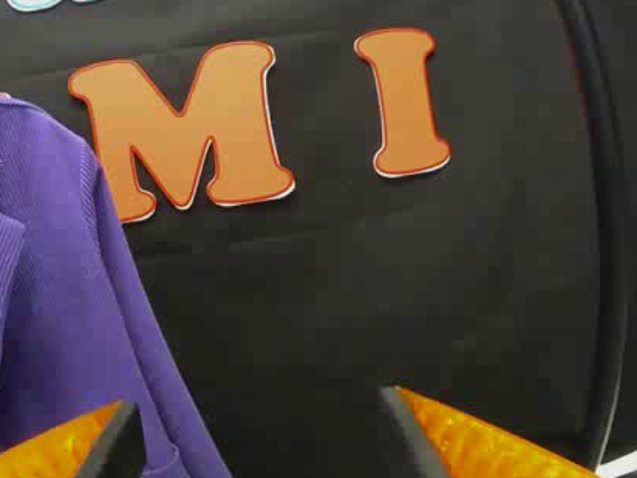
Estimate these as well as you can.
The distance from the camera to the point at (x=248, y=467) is 101.5 cm.
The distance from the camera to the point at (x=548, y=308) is 108.2 cm.
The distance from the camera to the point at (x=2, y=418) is 35.3 cm.
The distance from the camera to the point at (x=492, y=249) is 103.4 cm.
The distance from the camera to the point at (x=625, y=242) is 23.5 cm.
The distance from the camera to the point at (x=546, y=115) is 101.1 cm.
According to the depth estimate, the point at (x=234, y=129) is 90.1 cm from the camera.
